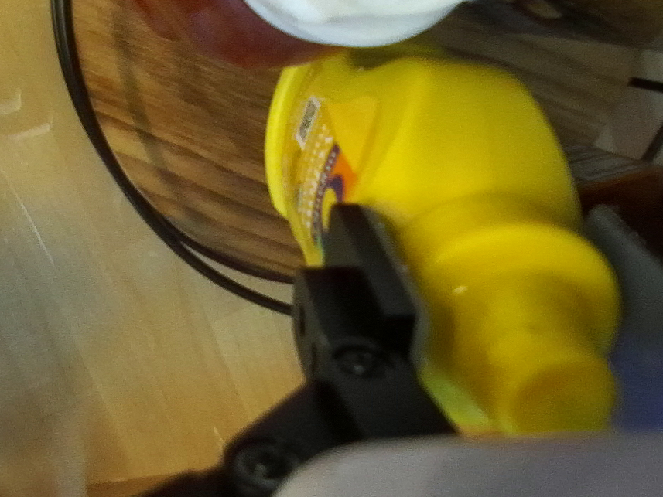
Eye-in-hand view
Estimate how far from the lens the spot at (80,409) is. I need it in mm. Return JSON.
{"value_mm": 344}
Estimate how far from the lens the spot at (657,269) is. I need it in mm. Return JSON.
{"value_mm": 151}
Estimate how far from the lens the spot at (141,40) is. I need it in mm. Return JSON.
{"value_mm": 281}
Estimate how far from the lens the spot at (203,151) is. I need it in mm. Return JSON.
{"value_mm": 302}
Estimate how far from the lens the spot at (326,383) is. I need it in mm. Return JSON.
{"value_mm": 125}
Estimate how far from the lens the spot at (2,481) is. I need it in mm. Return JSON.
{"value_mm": 342}
